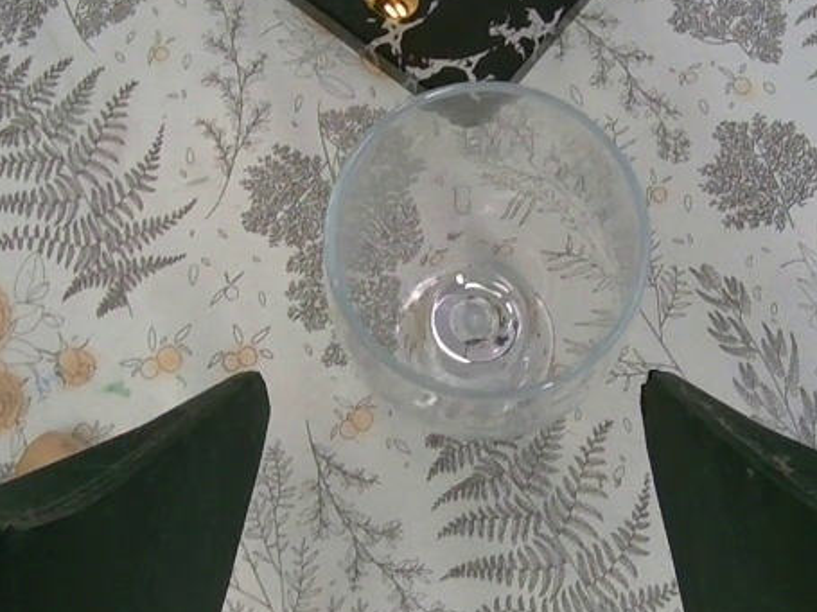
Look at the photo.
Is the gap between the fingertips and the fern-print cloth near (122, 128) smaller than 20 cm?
No
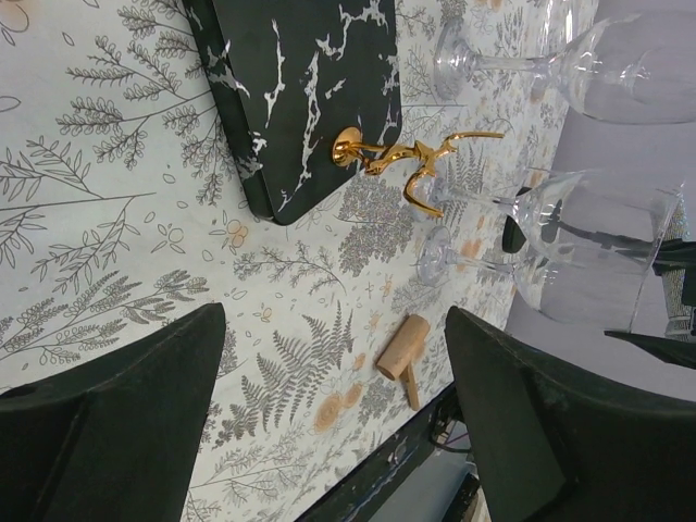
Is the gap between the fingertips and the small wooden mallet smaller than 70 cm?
Yes
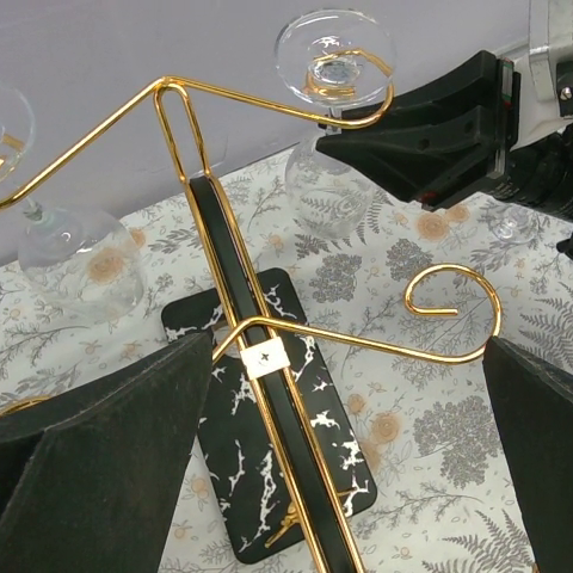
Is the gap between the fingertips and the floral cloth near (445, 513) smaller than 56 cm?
Yes
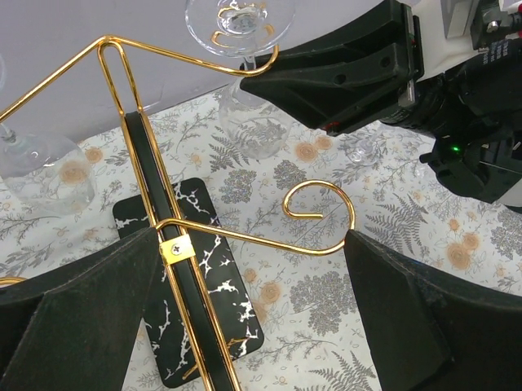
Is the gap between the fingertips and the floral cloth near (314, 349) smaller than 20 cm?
No
